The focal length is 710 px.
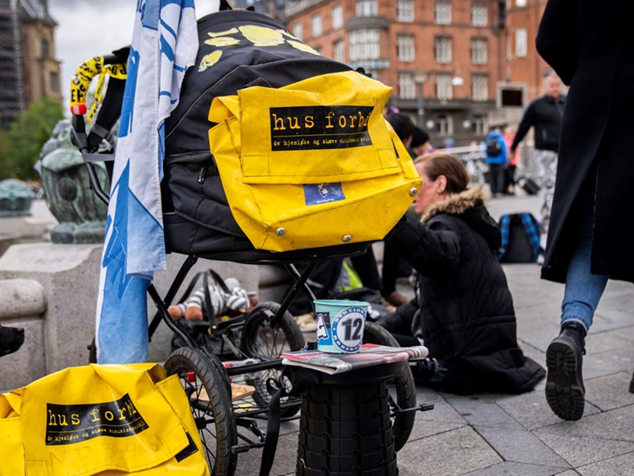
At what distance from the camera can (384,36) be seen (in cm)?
6618

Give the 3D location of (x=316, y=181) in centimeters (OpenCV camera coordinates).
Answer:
(0, -17, 220)

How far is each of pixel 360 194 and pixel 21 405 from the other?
1.26m

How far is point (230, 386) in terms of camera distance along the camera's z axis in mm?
2528

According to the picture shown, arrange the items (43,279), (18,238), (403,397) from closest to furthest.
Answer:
(403,397)
(43,279)
(18,238)

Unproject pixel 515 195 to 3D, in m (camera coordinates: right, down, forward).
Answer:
(4.93, -1.05, 17.81)

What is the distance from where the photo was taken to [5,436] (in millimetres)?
2208

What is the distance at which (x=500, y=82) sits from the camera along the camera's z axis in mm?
65986

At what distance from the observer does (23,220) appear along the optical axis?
12.4m

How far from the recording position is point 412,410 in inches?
99.2

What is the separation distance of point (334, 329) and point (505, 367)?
1507 mm

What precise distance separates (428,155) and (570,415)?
1527mm

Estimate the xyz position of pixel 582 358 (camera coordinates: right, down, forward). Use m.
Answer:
(1.10, 0.50, 2.97)

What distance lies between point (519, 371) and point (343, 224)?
1649 millimetres

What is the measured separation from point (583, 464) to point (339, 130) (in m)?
1.50

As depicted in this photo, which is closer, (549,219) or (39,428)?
(39,428)

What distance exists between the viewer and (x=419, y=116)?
52.4m

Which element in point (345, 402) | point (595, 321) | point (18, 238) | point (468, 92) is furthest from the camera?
point (468, 92)

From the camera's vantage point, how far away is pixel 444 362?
3.49 metres

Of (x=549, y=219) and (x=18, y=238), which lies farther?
(x=18, y=238)

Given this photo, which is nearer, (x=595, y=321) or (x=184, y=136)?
(x=184, y=136)

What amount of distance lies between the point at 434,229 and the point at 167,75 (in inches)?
64.1

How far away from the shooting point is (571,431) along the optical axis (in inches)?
115
